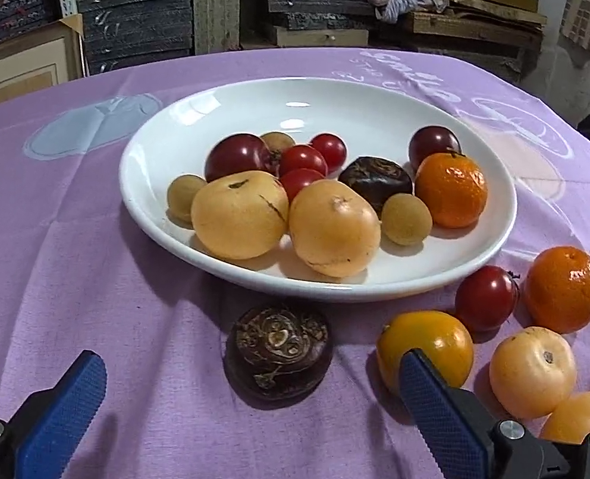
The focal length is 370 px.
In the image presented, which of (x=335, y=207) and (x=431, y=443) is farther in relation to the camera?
(x=335, y=207)

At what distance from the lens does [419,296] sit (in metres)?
0.181

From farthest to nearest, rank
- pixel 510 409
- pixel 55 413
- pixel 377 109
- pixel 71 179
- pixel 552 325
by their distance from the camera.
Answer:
1. pixel 377 109
2. pixel 71 179
3. pixel 552 325
4. pixel 510 409
5. pixel 55 413

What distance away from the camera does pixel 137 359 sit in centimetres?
14.8

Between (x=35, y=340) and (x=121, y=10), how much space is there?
126.1 cm

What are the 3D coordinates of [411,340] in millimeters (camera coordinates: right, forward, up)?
(44, 127, -37)

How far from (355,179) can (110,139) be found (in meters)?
0.242

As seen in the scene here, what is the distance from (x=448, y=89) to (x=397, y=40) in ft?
3.169

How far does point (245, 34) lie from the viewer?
1234 millimetres

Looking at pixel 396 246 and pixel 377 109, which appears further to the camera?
pixel 377 109

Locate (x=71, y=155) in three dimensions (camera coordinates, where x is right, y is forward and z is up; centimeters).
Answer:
(-20.6, 29.0, 8.1)

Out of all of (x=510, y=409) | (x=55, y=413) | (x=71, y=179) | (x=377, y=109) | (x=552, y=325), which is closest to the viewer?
(x=55, y=413)

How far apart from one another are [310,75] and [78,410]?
472mm

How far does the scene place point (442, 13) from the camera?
3.636 ft

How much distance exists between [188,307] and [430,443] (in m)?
0.121

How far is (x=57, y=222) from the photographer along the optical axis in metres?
0.215

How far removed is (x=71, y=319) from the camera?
158mm

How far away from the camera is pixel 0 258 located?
0.611ft

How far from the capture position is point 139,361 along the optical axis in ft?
0.480

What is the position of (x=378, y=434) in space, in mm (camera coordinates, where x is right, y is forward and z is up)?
(35, 127, -76)

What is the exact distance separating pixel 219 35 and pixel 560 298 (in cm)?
131.6

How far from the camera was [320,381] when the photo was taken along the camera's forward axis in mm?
145

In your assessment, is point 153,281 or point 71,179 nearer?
point 153,281
